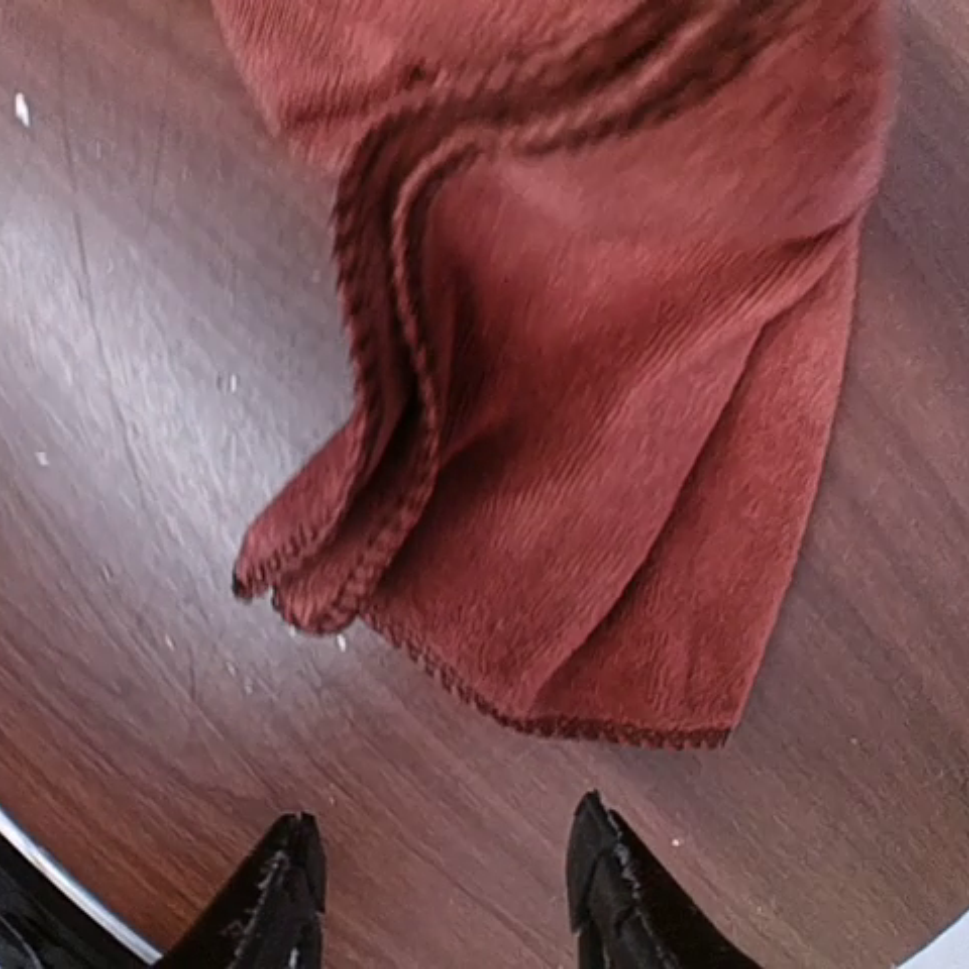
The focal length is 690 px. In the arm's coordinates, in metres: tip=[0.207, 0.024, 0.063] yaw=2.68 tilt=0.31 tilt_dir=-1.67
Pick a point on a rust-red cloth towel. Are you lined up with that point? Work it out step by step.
Rust-red cloth towel: at (602, 200)
Spot straight below the gripper: (473, 699)
Error right in the picture ≈ 0.028 m
Error up in the picture ≈ 0.103 m
Picture right, in the arm's axes = (cos(yaw), sin(yaw)) = (cos(2.68), sin(2.68)) = (-0.895, 0.445)
Picture up, in the arm's axes = (-sin(yaw), cos(yaw)) = (-0.445, -0.895)
Move = error right × picture right + error up × picture up = 0.028 × (-0.895, 0.445) + 0.103 × (-0.445, -0.895) = (-0.071, -0.080) m
New position = tip + move = (0.207, 0.024) + (-0.071, -0.080) = (0.136, -0.056) m
Distance to move = √((-0.071)² + (-0.080)²) = 0.107 m
Lined up (within 0.02 m)? 0.107 ≥ 0.02, so no
